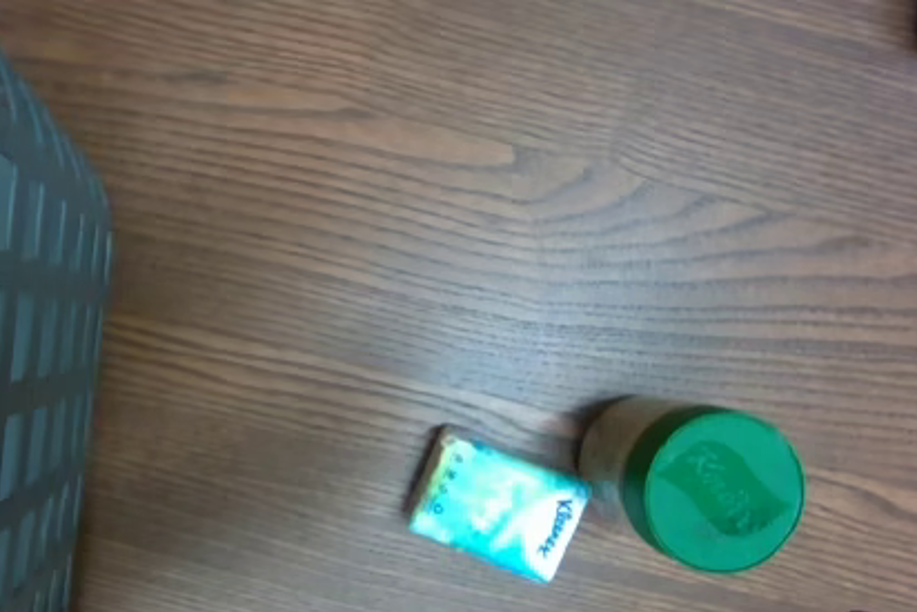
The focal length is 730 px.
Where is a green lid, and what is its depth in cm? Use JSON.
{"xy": [713, 481], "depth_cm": 28.2}
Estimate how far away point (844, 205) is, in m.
0.361
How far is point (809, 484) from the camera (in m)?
0.371
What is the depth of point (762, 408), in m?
0.367
